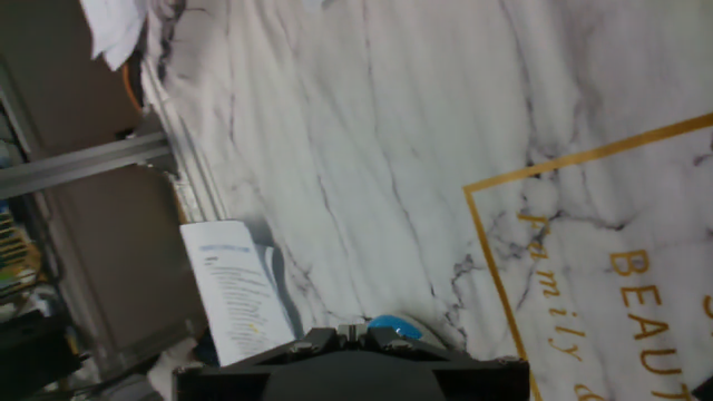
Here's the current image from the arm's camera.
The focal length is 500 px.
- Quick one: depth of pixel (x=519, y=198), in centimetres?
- 29.3cm
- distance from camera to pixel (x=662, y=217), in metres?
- 0.240m
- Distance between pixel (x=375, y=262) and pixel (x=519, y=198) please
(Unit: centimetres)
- 15.2cm
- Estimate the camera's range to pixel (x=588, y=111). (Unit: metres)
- 0.248m
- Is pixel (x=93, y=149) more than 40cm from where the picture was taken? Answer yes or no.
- Yes
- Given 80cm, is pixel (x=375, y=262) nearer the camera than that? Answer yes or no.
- Yes
